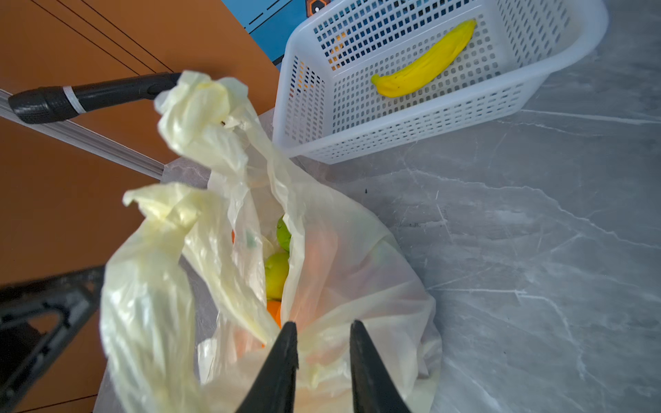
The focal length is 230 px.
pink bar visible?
no
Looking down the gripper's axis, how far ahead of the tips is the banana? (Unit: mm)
313 millimetres
